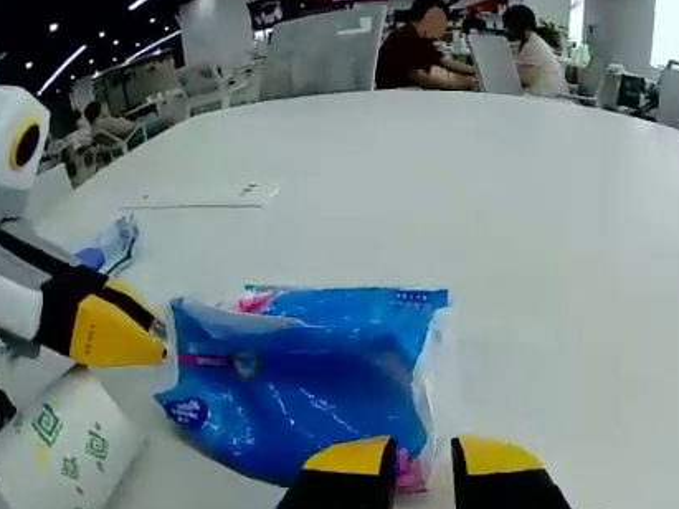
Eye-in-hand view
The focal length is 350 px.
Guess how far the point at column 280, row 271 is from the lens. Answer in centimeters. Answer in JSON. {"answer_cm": 25.6}
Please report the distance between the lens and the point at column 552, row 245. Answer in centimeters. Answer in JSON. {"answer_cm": 23.0}
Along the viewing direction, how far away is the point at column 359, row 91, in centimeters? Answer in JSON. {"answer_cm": 89.7}
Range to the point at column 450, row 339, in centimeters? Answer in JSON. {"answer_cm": 18.0}
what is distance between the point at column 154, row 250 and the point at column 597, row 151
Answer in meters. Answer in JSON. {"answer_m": 0.582}
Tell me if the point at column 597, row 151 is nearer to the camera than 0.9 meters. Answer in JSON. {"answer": true}
